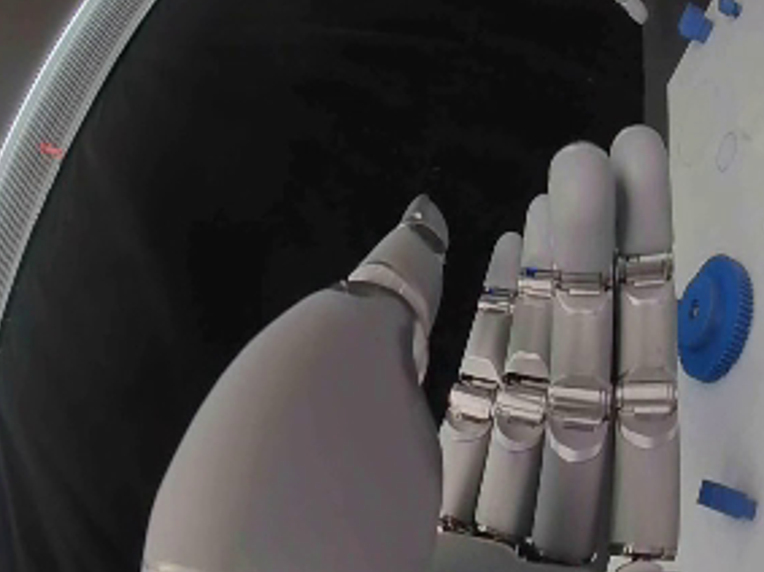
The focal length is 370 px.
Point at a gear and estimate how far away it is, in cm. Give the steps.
Pixel: (711, 317)
Edge pixels: (715, 254), (715, 381)
Span in the image = 381 - 254 = 127 px
True span ~ 5.9 cm
Distance = focal length * true span / span in the image = 370 * 5.9 / 127 = 17.2 cm
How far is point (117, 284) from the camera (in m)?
0.702
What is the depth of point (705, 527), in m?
0.137
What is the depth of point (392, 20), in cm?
76.4
